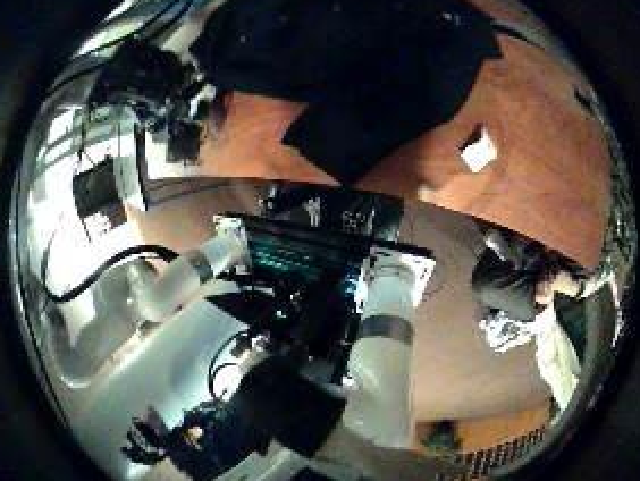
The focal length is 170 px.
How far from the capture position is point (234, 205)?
1398 millimetres

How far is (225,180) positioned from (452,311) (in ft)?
6.967

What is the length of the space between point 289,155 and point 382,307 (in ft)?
0.949

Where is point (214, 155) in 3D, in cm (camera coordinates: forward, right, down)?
(33.1, -24.2, -19.6)

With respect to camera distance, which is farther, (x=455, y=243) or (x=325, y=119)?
(x=455, y=243)

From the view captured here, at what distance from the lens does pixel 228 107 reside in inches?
10.40

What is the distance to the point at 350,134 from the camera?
0.215 metres

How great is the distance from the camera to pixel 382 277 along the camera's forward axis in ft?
1.052

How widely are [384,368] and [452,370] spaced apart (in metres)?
2.160

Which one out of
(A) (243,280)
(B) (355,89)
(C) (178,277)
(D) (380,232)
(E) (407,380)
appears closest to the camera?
(E) (407,380)

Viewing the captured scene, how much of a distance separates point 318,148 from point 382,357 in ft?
0.977

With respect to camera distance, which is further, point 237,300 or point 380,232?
point 380,232

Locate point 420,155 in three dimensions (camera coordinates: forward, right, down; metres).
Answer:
(0.193, 0.134, -0.114)

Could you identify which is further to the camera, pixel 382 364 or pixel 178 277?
pixel 178 277

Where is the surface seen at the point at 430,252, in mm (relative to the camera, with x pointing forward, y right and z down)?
(304, 218, 24)

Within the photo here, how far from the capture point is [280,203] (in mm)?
473

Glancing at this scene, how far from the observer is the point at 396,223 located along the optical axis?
0.663 meters

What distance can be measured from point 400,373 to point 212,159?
1.708ft

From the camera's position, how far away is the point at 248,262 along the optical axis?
50.3 cm

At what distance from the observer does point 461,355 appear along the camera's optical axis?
1124 mm

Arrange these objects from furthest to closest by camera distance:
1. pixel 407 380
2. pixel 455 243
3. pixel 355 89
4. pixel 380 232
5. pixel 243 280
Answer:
pixel 455 243
pixel 380 232
pixel 243 280
pixel 355 89
pixel 407 380

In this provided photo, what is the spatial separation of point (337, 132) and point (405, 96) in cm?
10.7

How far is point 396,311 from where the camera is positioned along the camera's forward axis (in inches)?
9.28
